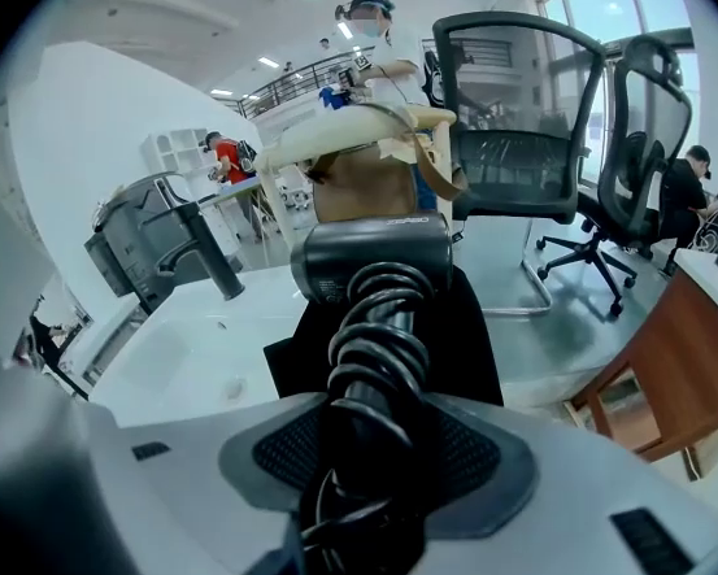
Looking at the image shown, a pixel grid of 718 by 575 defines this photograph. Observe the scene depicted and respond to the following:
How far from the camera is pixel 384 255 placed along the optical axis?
0.377ft

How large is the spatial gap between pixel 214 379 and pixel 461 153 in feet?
2.823

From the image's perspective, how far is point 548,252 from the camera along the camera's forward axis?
37.03 inches

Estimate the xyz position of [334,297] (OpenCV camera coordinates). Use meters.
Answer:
(-0.016, 0.007, 0.128)

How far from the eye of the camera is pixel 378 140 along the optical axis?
25.7 centimetres

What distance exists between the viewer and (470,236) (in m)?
1.236

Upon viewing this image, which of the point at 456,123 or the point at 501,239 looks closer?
the point at 456,123

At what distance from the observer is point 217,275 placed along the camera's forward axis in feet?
1.040

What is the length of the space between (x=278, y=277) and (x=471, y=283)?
89.4cm

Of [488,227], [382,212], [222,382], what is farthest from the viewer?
[488,227]

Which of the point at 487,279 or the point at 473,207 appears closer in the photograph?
the point at 473,207

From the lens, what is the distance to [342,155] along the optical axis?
364mm

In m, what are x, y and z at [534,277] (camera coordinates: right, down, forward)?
(0.899, -0.065, 0.784)

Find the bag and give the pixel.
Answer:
(469, 340)

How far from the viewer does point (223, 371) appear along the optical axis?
29.7 cm

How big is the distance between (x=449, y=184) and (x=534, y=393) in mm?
699

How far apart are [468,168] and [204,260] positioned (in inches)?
29.11

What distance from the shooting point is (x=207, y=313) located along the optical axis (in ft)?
1.136
